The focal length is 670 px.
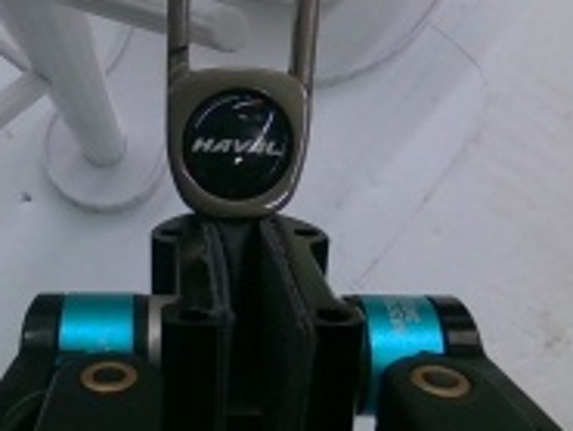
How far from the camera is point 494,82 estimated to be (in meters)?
0.355

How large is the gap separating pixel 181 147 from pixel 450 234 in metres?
0.244

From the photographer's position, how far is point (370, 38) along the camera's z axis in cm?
33.3

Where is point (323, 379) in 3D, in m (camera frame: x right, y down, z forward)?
(0.004, 0.020, 0.083)

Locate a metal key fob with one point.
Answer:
(246, 69)

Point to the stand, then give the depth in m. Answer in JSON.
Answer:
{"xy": [41, 7], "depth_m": 0.150}

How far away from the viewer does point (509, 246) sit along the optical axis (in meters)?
0.344

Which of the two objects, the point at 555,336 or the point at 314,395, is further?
the point at 555,336

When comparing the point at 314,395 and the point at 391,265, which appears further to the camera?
the point at 391,265

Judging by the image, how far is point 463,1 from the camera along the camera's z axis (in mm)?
359

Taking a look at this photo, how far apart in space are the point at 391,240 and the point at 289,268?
24.3 centimetres

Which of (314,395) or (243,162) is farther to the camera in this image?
(243,162)

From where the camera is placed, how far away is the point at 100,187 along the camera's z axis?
0.299 metres

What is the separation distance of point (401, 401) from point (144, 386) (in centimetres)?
2.7

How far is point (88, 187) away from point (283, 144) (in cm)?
20.0

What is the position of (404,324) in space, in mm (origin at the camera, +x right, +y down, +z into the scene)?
(15, 14, 90)

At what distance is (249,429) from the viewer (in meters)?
0.092

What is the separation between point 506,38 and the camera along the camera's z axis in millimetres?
360

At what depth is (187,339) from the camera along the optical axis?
80 millimetres
